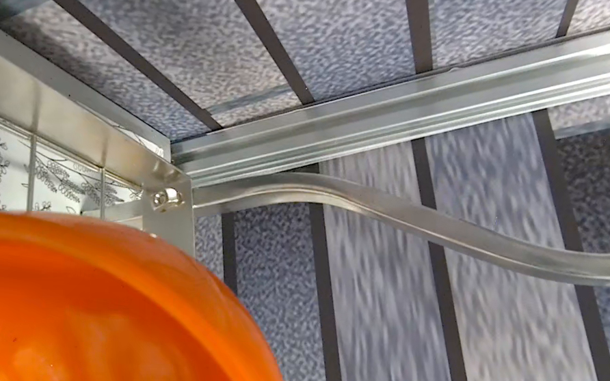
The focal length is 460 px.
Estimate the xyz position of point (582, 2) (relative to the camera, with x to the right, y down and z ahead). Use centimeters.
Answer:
(17.8, -11.3, 30.8)

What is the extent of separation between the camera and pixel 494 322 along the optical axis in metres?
0.334

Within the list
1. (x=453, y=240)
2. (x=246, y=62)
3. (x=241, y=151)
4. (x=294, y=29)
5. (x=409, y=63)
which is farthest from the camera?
(x=241, y=151)

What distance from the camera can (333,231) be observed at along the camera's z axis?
0.389m

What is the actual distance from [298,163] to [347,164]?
0.141 ft

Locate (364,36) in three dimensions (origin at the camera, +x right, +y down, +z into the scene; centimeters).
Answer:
(3.9, -9.5, 31.2)

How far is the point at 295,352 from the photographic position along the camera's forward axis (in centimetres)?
37.3

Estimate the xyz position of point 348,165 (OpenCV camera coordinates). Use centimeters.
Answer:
(3.7, -2.0, 40.1)

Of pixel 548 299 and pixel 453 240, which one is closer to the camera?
pixel 453 240

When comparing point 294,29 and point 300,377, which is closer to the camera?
point 294,29

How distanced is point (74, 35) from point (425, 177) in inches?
10.55

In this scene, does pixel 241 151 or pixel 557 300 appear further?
pixel 241 151

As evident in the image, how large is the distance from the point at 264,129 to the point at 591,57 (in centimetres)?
24.5

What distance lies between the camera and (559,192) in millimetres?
344

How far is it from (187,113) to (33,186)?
16.6cm

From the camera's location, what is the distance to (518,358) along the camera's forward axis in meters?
0.324

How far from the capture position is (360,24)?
299 mm

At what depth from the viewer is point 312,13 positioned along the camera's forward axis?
0.930 feet

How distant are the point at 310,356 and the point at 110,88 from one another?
244mm

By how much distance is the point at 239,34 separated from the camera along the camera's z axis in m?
0.291

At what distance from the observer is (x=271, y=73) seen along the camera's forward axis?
1.106 ft

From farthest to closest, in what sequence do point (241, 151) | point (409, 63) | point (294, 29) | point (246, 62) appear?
point (241, 151), point (409, 63), point (246, 62), point (294, 29)

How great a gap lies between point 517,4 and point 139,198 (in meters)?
0.258
